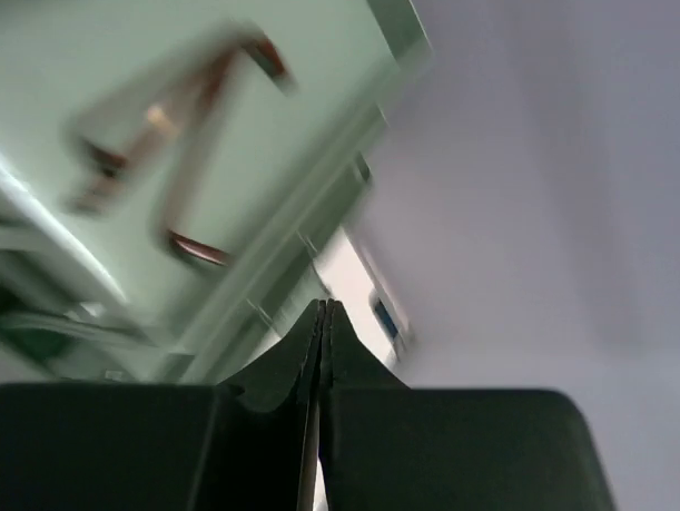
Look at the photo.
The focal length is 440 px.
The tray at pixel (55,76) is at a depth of 24.0 cm.
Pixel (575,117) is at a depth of 47.0 cm.
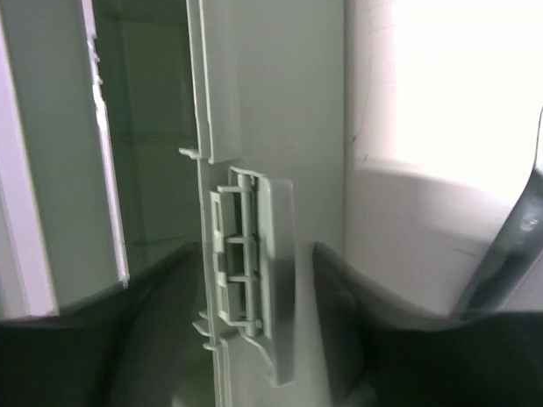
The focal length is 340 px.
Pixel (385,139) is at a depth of 20.6 cm.
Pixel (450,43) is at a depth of 16.7 cm.
